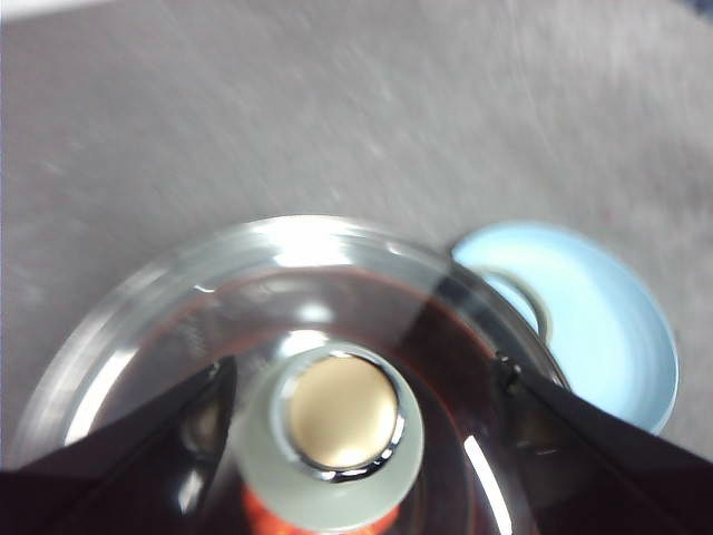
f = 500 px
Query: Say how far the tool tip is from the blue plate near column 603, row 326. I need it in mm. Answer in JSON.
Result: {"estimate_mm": 365}
